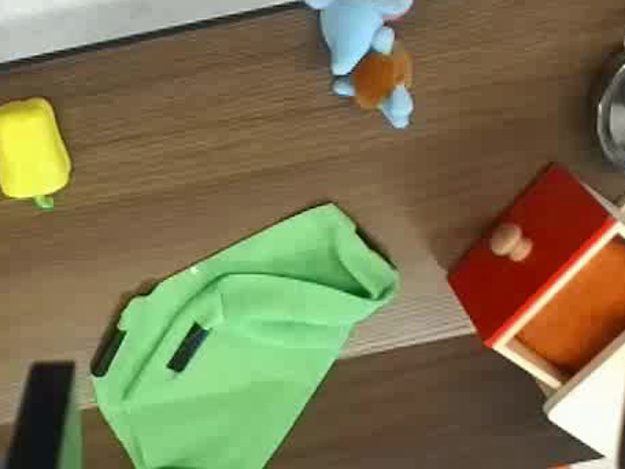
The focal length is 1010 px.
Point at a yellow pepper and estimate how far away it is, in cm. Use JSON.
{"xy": [30, 150], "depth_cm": 64.4}
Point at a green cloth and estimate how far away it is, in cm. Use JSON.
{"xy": [240, 351], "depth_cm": 77.7}
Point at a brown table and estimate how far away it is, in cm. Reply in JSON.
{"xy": [187, 119], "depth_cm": 67.4}
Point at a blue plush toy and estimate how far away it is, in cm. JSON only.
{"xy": [355, 36], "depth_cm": 61.3}
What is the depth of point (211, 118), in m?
0.675
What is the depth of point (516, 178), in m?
0.716
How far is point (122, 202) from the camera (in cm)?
70.4
